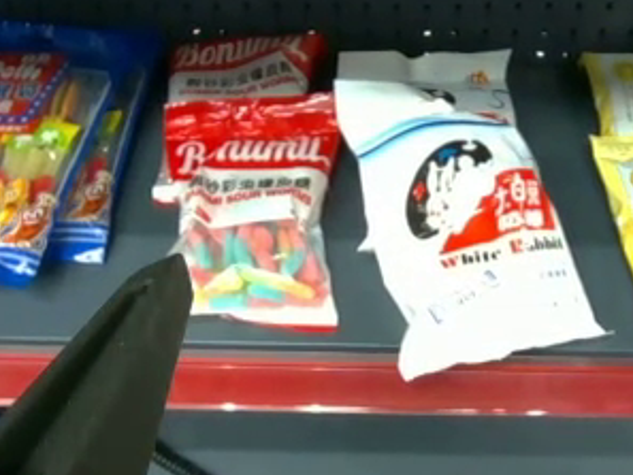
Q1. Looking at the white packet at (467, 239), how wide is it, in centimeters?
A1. Looks like 11.4 centimeters.

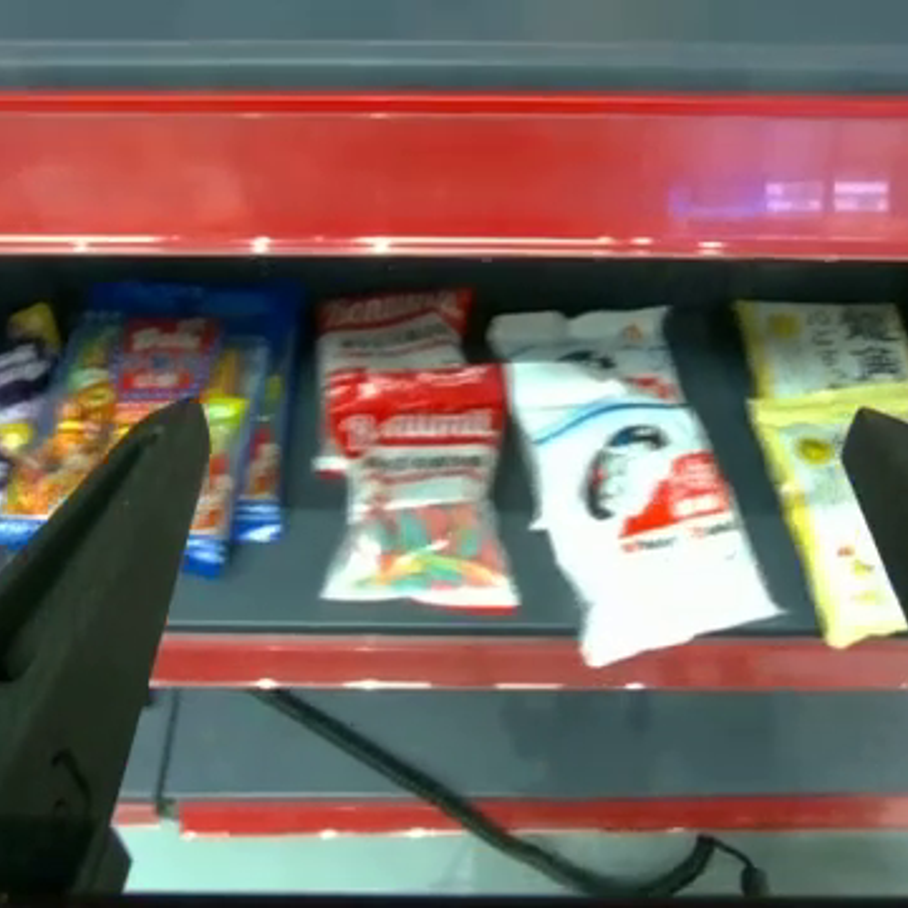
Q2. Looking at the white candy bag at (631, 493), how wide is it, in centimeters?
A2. Looks like 11.8 centimeters.

